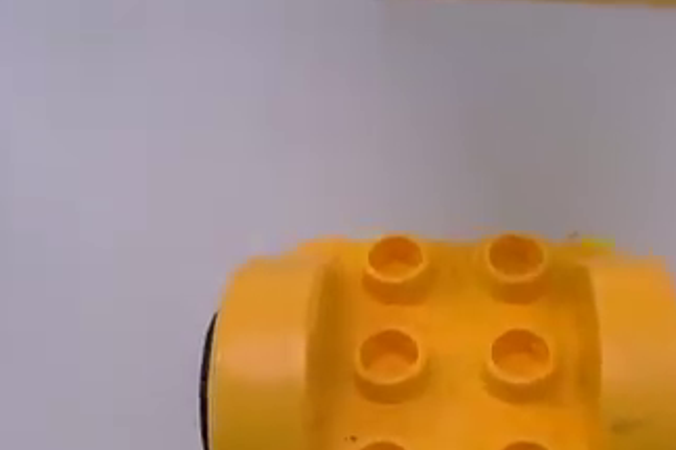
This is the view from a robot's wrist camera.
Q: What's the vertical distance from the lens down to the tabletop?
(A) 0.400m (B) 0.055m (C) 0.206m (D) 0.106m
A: (D)
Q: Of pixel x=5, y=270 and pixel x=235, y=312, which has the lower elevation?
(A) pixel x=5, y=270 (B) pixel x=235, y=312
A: (A)
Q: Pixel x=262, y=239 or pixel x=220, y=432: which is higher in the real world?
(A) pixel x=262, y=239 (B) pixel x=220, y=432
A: (B)
